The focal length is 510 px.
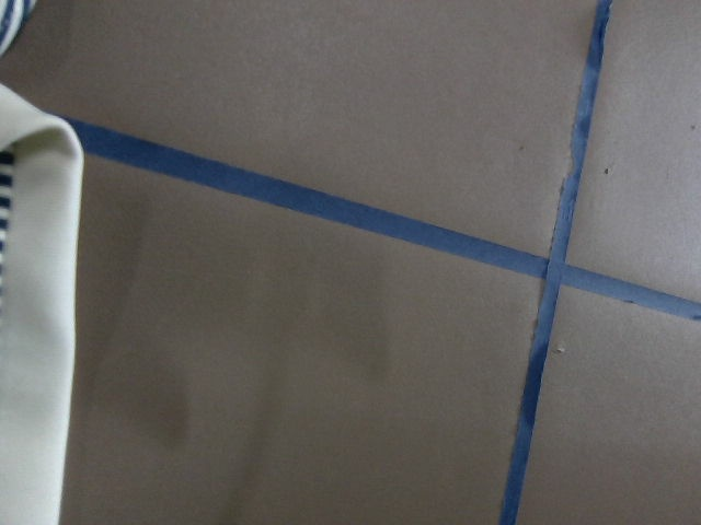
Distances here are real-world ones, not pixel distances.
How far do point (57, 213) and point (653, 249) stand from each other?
0.282m

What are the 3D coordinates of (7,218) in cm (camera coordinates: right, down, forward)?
(-10.2, -1.3, 15.0)

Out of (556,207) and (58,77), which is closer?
(58,77)

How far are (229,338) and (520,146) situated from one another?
6.30 inches

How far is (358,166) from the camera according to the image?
20.8 cm

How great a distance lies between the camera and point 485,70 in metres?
0.233

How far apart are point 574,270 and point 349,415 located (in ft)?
0.446

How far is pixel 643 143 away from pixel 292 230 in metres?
0.202

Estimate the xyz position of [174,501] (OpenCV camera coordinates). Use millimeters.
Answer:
(-64, 87, 183)

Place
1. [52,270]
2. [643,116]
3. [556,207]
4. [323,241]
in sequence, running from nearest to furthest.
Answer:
[52,270] < [323,241] < [556,207] < [643,116]

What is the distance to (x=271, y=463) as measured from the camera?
19.7 cm

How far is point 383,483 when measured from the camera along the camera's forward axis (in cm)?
21.5

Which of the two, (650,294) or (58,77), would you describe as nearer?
(58,77)

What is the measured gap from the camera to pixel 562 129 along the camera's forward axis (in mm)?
251

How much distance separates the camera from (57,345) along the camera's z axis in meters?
0.158

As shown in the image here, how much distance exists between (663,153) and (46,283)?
0.983 feet

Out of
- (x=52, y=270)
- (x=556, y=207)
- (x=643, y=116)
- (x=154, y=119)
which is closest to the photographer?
(x=52, y=270)

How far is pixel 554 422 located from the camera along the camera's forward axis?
25.5 cm

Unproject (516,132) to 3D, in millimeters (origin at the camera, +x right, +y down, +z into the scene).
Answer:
(78, -61, 240)

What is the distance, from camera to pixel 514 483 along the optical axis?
24.5cm

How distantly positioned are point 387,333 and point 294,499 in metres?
0.076

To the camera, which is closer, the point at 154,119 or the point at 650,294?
the point at 154,119

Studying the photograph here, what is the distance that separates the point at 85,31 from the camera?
0.168 meters
